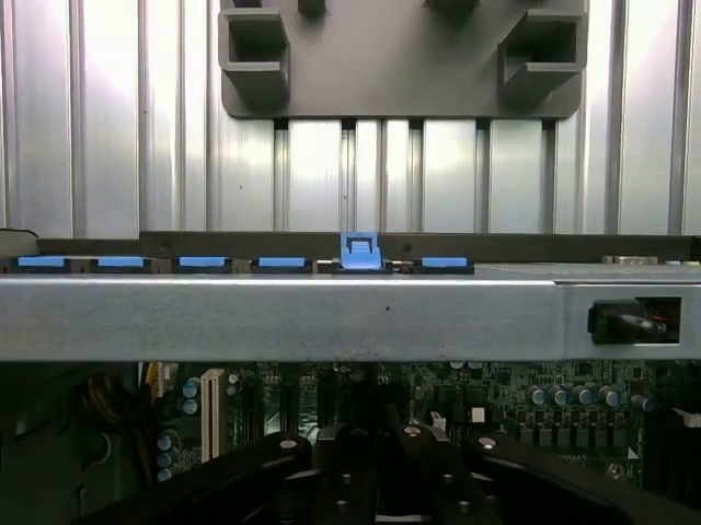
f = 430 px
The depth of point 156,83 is 10 in.
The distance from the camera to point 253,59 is 9 in.
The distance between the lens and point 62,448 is 7 in.
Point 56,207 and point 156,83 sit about 4 in from each other.
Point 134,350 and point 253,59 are 8 in apart.
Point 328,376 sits 9 in from the camera.
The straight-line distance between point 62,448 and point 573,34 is 12 in.
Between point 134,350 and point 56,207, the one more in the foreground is point 134,350.
